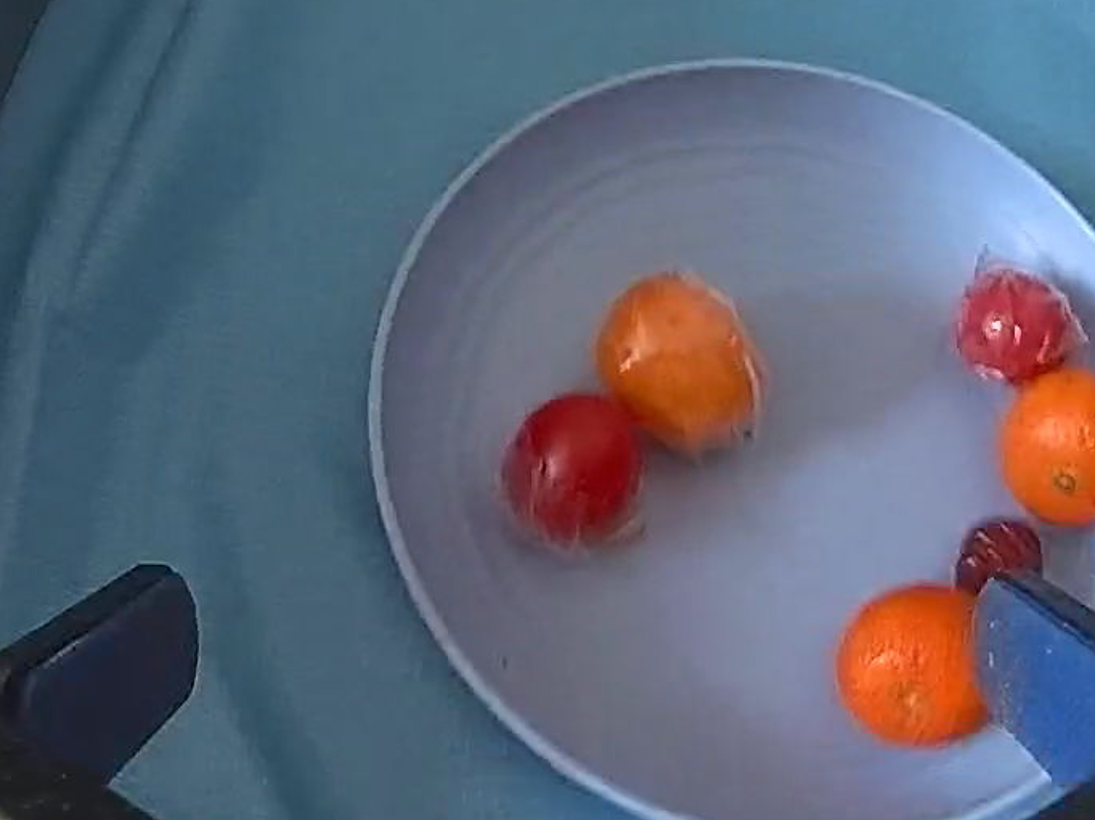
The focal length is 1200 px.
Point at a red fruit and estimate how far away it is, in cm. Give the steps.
Pixel: (569, 467)
Endpoints: (572, 393), (572, 548)
Size in the image = 548 - 393 = 155 px
Actual size ≈ 3.3 cm
Distance from the camera = focal length * actual size / size in the image = 1200 * 3.3 / 155 = 25.5 cm
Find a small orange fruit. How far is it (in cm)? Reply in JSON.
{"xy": [1078, 446], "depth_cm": 26.1}
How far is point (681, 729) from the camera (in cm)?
24.3
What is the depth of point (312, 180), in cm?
30.2
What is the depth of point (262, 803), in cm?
22.3
